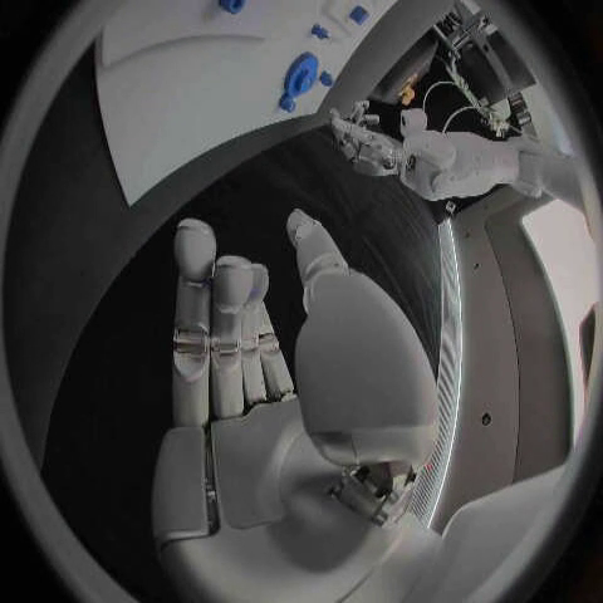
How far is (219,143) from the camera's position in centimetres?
16.4

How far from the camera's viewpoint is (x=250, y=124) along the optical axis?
7.28 inches

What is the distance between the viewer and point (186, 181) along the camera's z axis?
0.172 m

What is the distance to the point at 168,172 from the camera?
0.129 meters

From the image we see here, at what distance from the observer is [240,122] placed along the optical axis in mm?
165

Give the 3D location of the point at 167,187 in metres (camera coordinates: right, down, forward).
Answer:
(-0.153, -0.107, 0.149)

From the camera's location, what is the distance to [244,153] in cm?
24.3

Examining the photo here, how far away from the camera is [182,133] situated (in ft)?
0.360

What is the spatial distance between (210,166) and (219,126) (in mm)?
61

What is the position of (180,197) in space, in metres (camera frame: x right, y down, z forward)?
(-0.158, -0.112, 0.181)

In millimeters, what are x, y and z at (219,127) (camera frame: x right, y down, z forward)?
(-90, -160, 144)

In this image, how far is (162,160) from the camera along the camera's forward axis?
0.110m

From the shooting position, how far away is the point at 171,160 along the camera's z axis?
0.396ft
